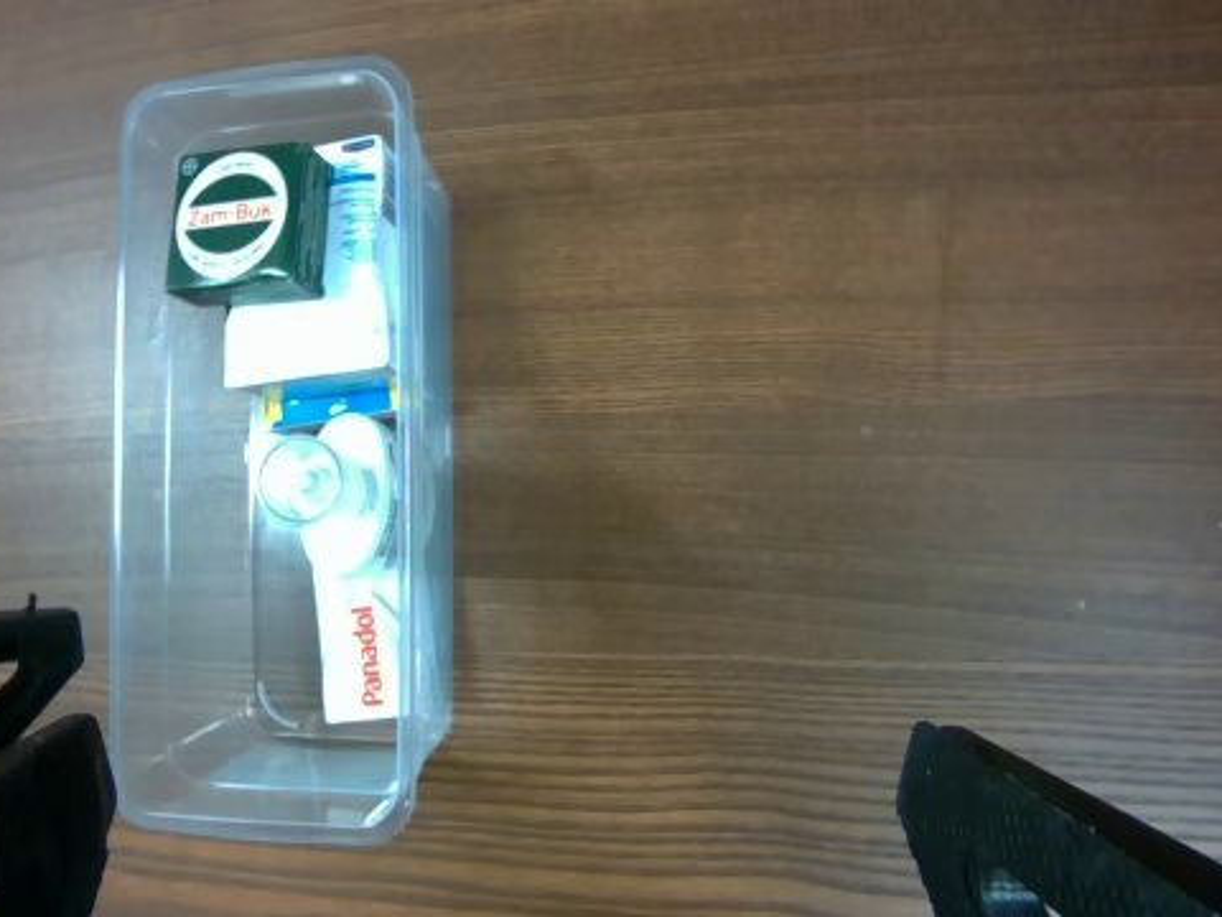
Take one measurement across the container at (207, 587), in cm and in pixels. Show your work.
True size: about 31.4 cm
Edge pixels: (281, 64), (281, 841)
Size in the image = 841 - 64 = 777 px
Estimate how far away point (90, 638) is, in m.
0.455
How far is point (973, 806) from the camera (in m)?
0.082
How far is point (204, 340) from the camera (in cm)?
40.0
